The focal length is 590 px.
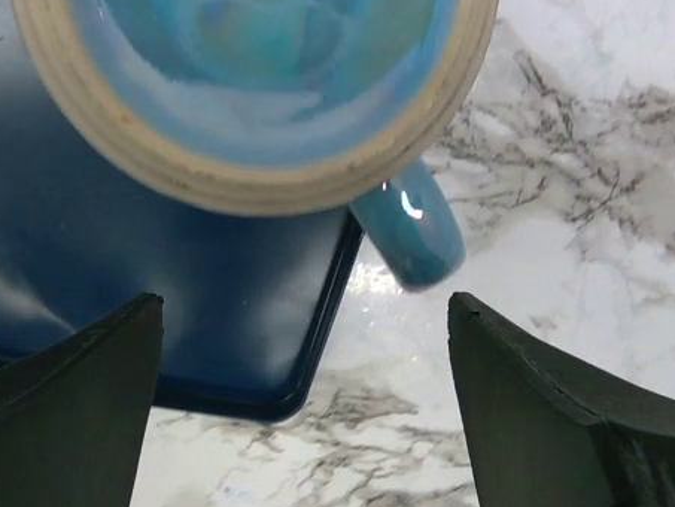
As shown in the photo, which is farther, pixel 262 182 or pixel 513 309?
pixel 513 309

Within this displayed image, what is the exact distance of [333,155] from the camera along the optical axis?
0.337 feet

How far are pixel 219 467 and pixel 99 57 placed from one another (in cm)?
20.7

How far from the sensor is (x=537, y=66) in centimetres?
22.1

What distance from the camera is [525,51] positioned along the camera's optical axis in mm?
218

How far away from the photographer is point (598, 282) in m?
0.258

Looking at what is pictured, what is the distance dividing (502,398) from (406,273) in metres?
0.043

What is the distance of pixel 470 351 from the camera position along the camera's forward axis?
0.125 meters

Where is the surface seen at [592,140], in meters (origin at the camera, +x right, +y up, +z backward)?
(0.103, 0.045, -0.235)

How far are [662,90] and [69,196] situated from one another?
9.14 inches

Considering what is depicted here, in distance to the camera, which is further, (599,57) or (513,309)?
(513,309)

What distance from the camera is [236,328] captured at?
0.763 feet

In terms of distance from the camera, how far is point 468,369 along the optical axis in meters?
0.127

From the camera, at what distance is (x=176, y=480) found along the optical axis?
0.835 feet

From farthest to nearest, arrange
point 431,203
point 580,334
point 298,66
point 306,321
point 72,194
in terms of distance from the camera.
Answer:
point 580,334 → point 306,321 → point 72,194 → point 431,203 → point 298,66

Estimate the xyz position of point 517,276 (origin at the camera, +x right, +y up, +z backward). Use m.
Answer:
(0.076, -0.010, -0.250)

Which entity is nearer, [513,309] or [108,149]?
[108,149]

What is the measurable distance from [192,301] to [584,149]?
16.7 centimetres

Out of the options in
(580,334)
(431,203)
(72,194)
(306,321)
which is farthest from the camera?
(580,334)

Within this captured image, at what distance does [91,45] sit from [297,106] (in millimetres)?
34

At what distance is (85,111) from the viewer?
94 mm

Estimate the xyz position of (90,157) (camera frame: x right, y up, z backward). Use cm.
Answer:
(-8.7, 3.4, -20.2)

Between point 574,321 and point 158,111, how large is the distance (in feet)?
0.725
